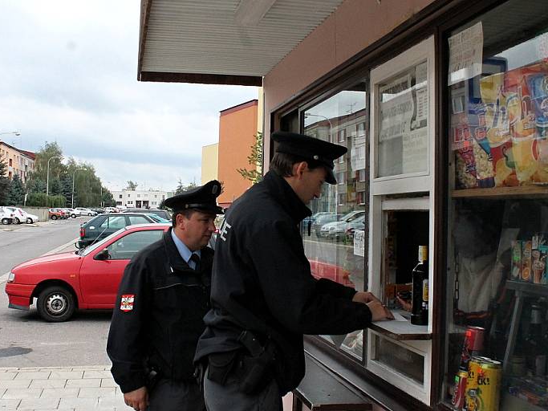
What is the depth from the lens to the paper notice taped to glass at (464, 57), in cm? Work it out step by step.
Opposite edges: (481, 21), (448, 85)
Actual size across the line of sight ≈ 27.7 cm
Size in pixels = √((481 − 448)² + (85 − 21)²) = 72 px
Focal length ≈ 600 px
Distance = focal length × actual size ÷ size in pixels = 600 × 27.7 ÷ 72 = 230.8 cm
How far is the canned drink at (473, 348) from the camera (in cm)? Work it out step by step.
Opposite edges: (475, 326), (466, 369)
Actual size across the line of sight ≈ 17.4 cm
Size in pixels = √((475 − 466)² + (369 − 326)²) = 44 px
Distance = focal length × actual size ÷ size in pixels = 600 × 17.4 ÷ 44 = 237.3 cm
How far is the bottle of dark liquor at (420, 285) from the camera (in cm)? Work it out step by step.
Opposite edges: (420, 245), (419, 325)
Actual size across the line of sight ≈ 33.7 cm
Size in pixels = √((420 − 419)² + (325 − 245)²) = 80 px
Distance = focal length × actual size ÷ size in pixels = 600 × 33.7 ÷ 80 = 252.8 cm
